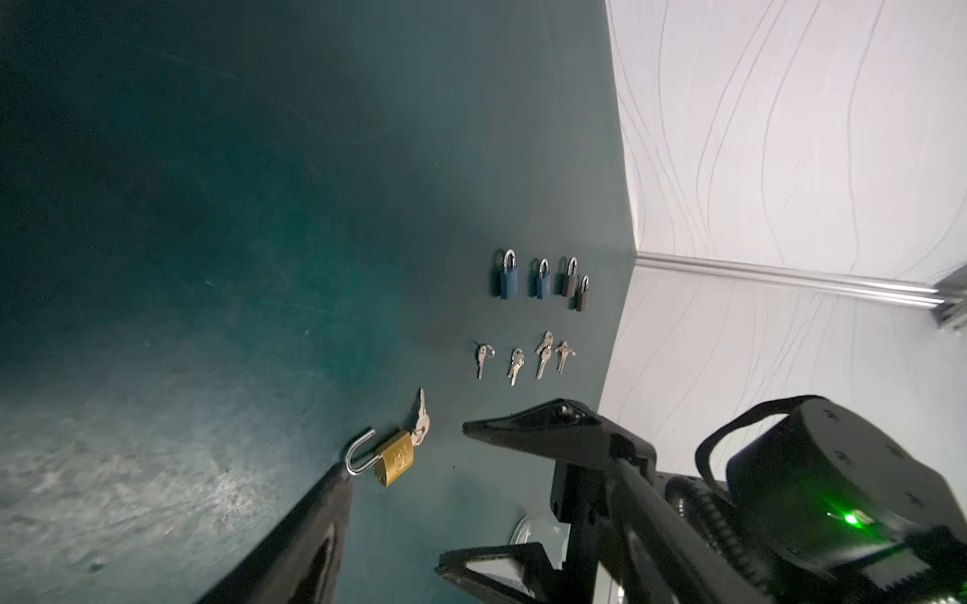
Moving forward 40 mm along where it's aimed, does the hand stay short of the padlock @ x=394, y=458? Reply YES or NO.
YES
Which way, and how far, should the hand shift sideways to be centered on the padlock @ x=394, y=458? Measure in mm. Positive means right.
-53
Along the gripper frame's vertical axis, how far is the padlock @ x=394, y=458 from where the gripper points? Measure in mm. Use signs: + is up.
-105
